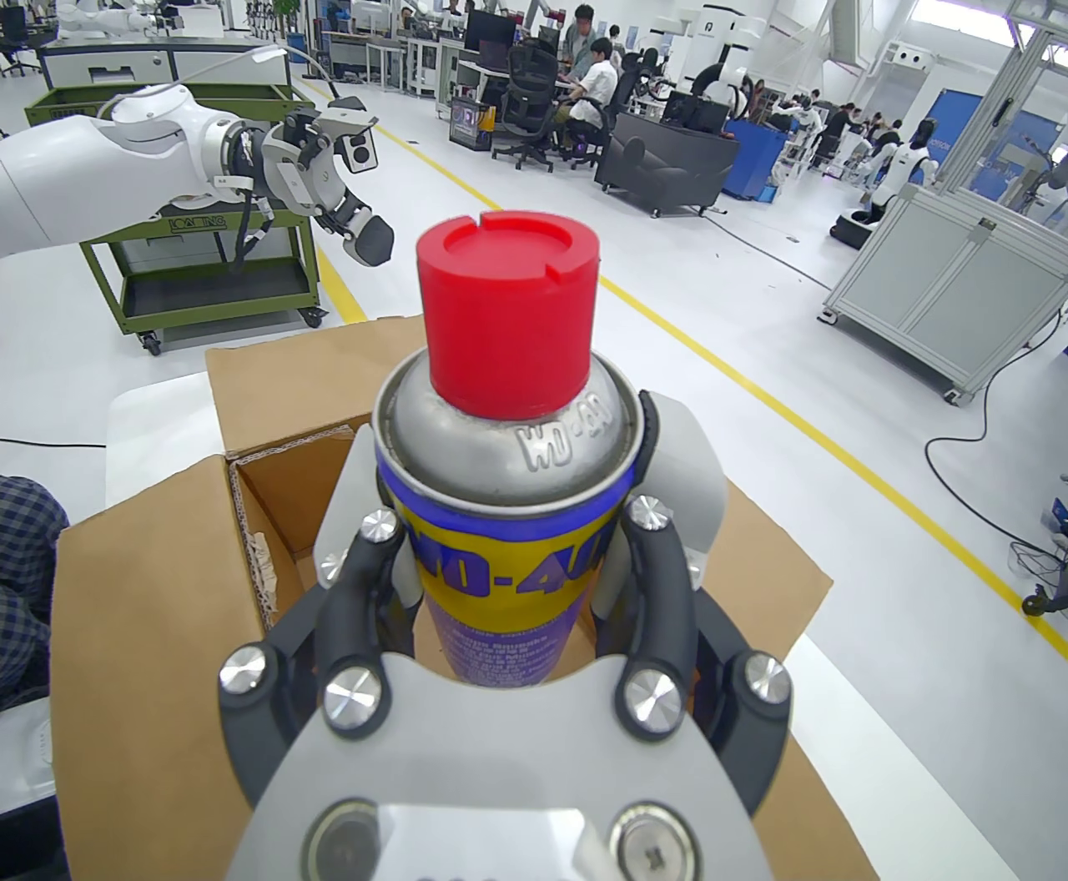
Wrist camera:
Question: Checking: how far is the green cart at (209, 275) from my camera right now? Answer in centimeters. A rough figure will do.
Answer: It's roughly 143 centimeters from the lens.

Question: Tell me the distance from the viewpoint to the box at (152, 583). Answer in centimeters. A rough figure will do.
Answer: The box at (152, 583) sits about 22 centimeters away.

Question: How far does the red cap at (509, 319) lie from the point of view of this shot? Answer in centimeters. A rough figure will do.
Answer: I'd estimate 6 centimeters.

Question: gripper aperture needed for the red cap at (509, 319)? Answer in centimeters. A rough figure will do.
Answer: Best guess: 3 centimeters.

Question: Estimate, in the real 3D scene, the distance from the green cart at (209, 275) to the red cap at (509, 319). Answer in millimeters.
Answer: Close to 1855 millimeters.

